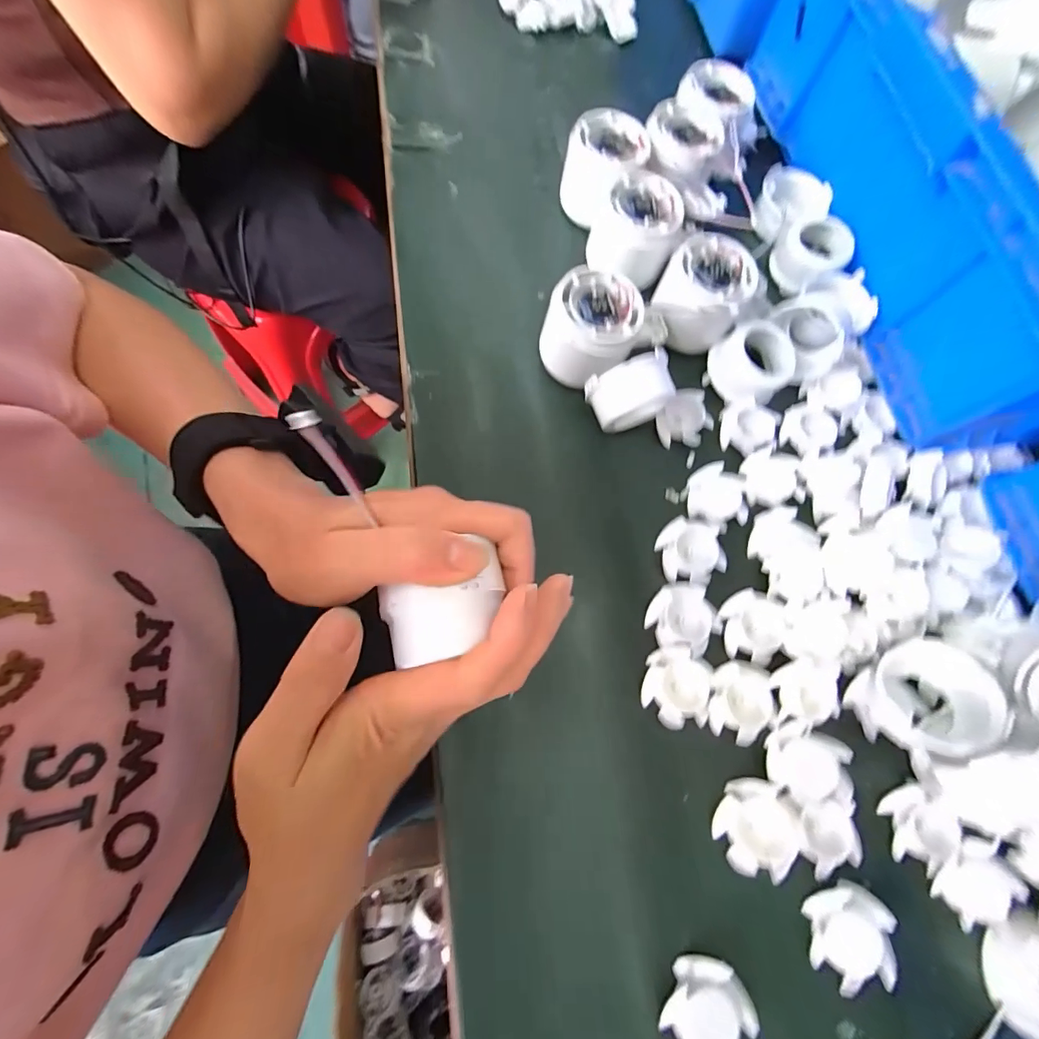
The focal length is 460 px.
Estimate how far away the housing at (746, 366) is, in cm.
32.2
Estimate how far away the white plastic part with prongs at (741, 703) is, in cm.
26.3
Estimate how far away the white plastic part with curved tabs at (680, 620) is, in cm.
27.2
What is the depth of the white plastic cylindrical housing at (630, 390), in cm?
29.3
